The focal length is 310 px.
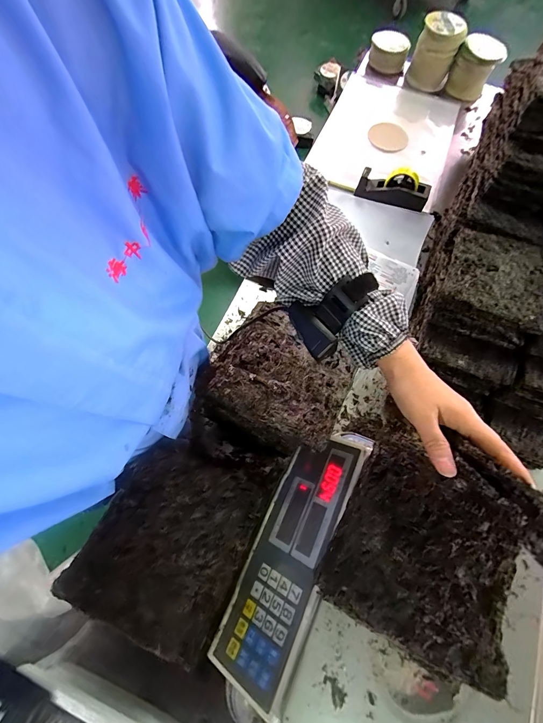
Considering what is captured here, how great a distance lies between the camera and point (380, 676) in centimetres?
33.4

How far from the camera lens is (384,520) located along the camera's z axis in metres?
0.349

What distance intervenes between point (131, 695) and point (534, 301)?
877mm

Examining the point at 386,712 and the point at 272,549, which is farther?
the point at 272,549

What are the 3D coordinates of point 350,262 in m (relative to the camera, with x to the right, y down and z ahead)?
(0.082, -0.103, 0.324)

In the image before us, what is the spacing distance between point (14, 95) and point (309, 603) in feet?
1.639

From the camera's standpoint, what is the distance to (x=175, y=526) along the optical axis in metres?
0.397

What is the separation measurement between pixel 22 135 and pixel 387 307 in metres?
0.296

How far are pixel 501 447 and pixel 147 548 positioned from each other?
39.9 cm

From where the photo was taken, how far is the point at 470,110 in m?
1.075

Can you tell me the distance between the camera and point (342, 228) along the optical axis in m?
0.320

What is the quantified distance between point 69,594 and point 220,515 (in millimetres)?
177

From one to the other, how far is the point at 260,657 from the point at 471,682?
0.726 feet

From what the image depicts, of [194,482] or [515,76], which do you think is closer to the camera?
[194,482]

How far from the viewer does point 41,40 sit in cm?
14.5

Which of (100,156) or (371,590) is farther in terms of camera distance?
(371,590)

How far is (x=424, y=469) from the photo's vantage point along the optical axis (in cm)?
37.1

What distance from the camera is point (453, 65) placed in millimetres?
1076

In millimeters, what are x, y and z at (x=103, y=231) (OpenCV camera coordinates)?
(-113, -87, 209)

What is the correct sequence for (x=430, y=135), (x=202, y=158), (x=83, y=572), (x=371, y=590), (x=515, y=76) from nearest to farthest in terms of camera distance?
1. (x=202, y=158)
2. (x=371, y=590)
3. (x=83, y=572)
4. (x=515, y=76)
5. (x=430, y=135)

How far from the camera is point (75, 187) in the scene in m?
0.185

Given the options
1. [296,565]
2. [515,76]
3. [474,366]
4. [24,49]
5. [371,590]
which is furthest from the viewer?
[515,76]

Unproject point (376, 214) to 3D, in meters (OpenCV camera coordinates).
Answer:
(0.304, -0.427, 0.902)
